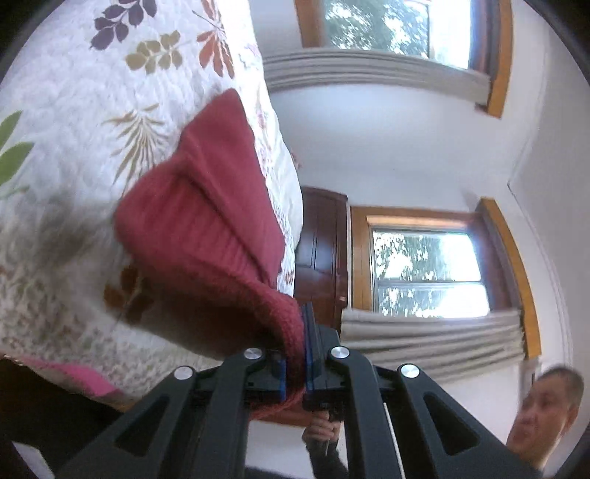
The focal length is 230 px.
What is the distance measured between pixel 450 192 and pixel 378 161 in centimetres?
79.1

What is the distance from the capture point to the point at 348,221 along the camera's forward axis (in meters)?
1.76

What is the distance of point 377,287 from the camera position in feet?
5.02

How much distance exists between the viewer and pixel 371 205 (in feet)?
6.11

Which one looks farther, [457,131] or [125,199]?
[457,131]

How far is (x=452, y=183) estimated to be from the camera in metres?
1.82

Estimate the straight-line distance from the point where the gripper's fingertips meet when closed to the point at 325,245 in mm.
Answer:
1486

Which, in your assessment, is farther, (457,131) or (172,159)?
(457,131)

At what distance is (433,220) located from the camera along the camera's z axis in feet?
5.53

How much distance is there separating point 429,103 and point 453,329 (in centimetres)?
173.3

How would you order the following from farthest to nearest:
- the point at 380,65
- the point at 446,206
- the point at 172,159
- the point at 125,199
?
the point at 446,206
the point at 380,65
the point at 172,159
the point at 125,199

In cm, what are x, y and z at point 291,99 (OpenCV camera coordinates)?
(-3.0, -124.7, 159.1)

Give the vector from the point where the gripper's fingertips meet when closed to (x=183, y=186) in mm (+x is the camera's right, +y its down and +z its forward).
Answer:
(-107, -94, 62)

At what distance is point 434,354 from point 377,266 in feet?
2.66

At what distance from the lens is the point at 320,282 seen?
56.35 inches

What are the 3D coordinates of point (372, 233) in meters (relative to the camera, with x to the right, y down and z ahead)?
(0.648, -0.125, 1.808)

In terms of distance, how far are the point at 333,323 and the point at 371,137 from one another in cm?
160.5

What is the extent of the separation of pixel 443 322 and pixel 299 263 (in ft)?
3.34

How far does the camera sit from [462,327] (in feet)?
3.37

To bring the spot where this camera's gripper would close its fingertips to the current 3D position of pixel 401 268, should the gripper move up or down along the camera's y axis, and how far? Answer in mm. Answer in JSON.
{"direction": "down", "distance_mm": 119}

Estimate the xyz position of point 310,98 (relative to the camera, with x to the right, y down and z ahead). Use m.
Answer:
(0.129, -1.241, 1.564)

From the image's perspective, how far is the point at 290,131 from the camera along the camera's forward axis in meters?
1.88

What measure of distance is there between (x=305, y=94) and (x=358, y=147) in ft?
2.31

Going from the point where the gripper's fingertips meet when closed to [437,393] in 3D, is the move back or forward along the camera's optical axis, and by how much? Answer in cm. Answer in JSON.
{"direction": "back", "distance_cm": 7.9}

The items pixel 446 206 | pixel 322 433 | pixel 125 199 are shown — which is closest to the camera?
pixel 125 199

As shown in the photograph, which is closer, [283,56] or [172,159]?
[172,159]

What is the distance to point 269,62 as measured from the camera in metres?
1.27
